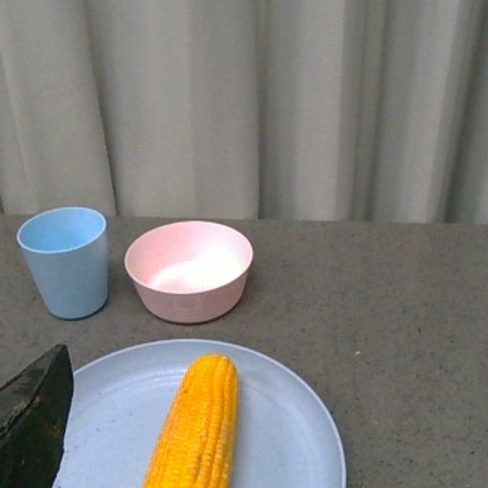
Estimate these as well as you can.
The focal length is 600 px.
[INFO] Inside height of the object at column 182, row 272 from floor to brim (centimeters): 4
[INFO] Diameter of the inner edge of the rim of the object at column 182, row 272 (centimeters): 11
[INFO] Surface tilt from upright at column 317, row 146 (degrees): 3
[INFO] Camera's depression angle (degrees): 32
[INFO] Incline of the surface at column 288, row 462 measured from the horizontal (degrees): 4
